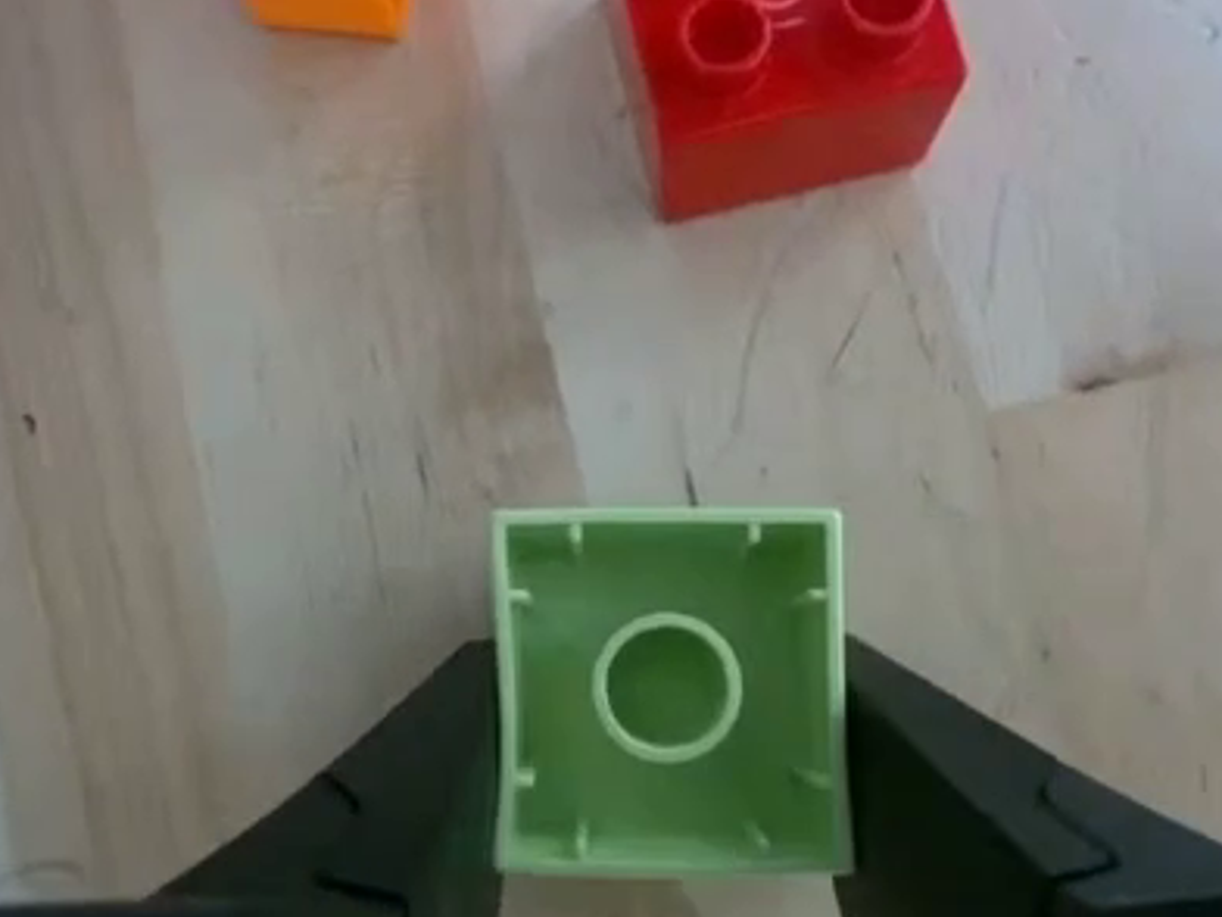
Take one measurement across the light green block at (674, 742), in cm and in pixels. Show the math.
Real span ≈ 3.2 cm
Edges: (674, 509), (674, 874)
Apparent span = 874 - 509 = 365 px
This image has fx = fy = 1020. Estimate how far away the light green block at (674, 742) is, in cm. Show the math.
Depth = focal length * real span / apparent span = 1020 * 3.2 / 365 = 8.9 cm
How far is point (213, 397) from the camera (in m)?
0.118
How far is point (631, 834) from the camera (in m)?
0.091
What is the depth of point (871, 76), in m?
0.102
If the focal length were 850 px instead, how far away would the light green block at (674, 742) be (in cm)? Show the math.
Depth = focal length * real span / apparent span = 850 * 3.2 / 365 = 7.5 cm
